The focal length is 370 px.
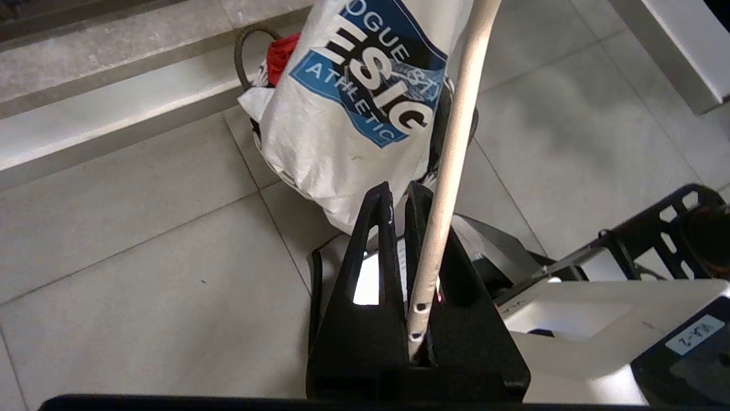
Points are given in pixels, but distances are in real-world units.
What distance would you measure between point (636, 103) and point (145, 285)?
153.9 centimetres

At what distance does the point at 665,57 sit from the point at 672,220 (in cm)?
104.7

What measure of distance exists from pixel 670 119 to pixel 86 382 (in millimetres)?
1790

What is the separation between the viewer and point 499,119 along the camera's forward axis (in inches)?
44.37

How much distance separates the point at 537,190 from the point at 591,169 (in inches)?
7.92

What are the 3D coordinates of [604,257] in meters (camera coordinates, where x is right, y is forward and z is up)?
(0.325, 0.501, -0.065)

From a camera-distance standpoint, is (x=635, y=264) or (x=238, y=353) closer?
(x=635, y=264)

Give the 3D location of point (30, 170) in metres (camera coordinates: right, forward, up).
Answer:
(-0.764, 0.838, 0.087)

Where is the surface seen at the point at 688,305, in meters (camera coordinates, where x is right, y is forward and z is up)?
(0.226, 0.257, -0.067)

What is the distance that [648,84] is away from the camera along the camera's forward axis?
123.8 centimetres

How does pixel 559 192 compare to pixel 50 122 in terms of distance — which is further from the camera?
pixel 559 192

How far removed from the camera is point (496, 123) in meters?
1.122

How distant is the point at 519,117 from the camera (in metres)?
1.138

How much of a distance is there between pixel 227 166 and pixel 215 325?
0.391 meters

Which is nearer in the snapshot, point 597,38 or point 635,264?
point 635,264

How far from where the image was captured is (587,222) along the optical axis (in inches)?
42.28

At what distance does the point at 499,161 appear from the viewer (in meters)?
1.089

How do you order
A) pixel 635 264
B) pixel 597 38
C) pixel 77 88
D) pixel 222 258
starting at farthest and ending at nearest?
pixel 597 38, pixel 222 258, pixel 77 88, pixel 635 264

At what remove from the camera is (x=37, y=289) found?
809mm

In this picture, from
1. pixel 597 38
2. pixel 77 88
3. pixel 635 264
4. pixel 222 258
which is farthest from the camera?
pixel 597 38

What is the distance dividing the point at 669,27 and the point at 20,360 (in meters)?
1.989

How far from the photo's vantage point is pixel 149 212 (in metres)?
0.890

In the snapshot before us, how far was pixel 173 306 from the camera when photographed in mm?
848
